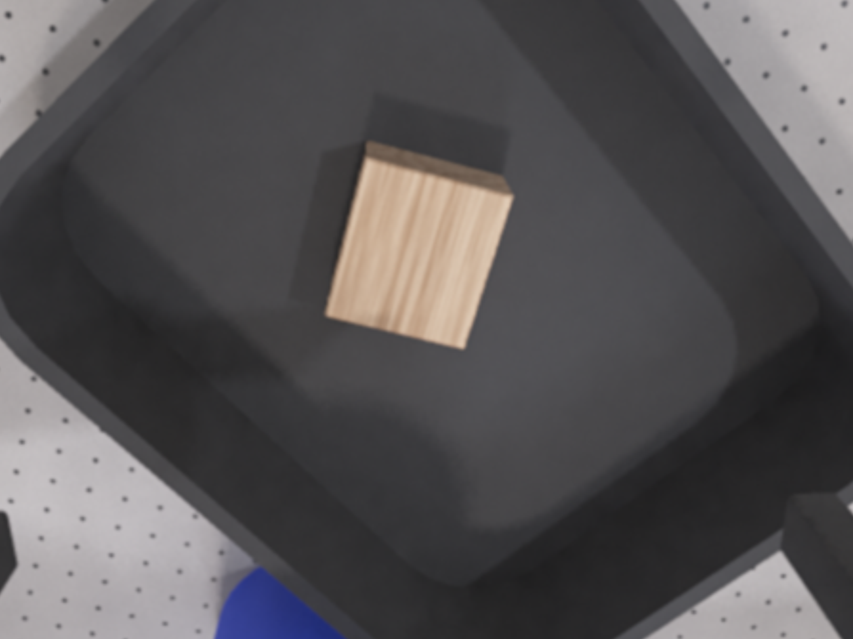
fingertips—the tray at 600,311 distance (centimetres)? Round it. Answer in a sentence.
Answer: The separation between the fingertips and the tray measures 14 centimeters.
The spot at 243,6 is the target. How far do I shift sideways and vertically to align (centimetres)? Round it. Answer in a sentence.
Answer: To line the gripper up with the spot at 243,6, it should move 4 centimeters left and 6 centimeters up.
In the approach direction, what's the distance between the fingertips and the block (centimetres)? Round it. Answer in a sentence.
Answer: The block lies ahead of the gripper tips, along the gripper axis, by 10 centimeters.
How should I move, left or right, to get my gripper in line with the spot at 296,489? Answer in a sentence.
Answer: For alignment with the spot at 296,489, the direction of travel is left.
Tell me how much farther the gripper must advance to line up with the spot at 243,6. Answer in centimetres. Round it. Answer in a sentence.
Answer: Moving straight along its axis, the tool tip reaches the level of the spot at 243,6 after 12 centimeters.
